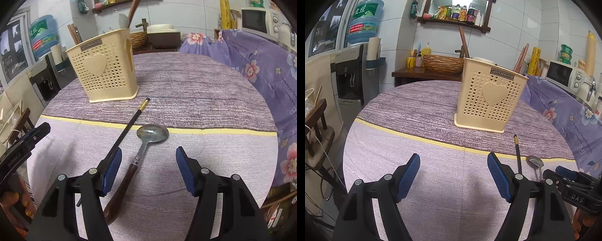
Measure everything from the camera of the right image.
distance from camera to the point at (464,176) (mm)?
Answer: 161 mm
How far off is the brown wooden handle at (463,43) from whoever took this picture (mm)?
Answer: 203 mm
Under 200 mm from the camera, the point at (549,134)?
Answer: no
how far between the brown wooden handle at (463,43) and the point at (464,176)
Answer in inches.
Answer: 10.3 in
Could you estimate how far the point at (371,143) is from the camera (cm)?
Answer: 16.9 cm
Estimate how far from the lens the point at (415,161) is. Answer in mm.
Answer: 102 mm
